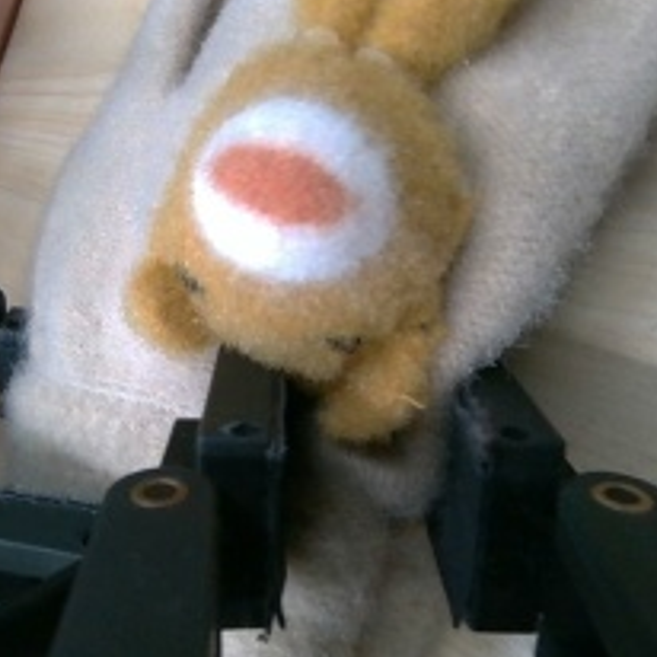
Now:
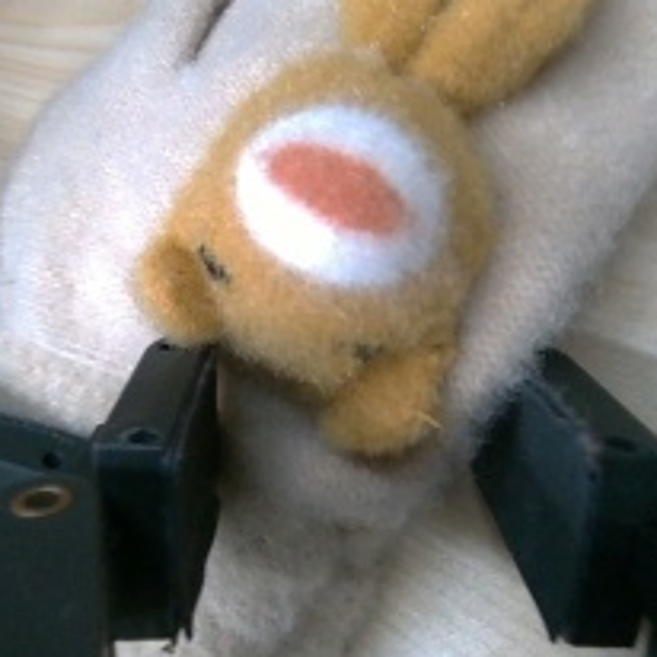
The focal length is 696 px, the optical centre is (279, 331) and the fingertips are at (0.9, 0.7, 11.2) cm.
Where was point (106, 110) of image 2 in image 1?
[112, 150]
